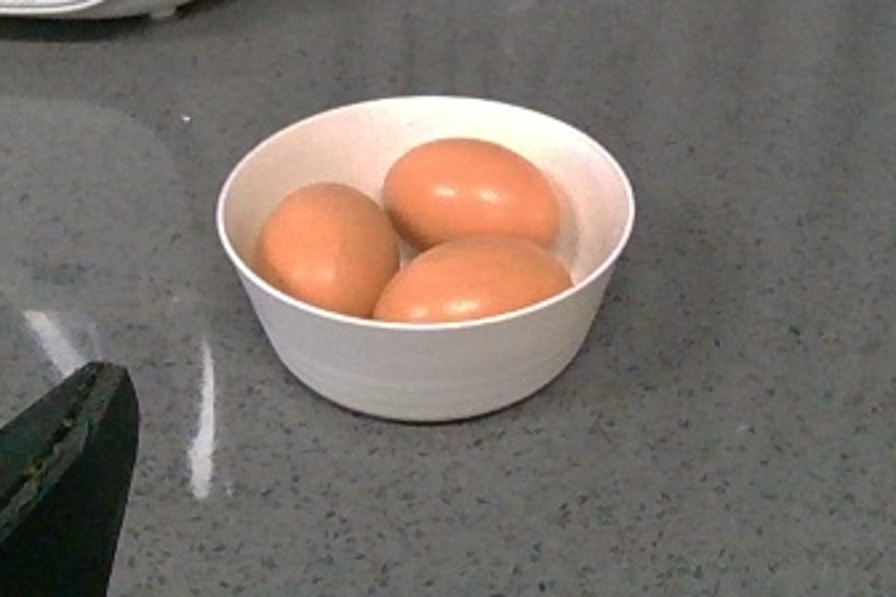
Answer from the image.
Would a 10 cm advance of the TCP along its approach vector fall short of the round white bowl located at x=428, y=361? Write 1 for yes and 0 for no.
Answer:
1
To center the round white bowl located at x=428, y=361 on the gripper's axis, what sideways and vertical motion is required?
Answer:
left 1.7 cm and down 10.9 cm
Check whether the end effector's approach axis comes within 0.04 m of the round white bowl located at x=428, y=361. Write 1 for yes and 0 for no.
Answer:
0
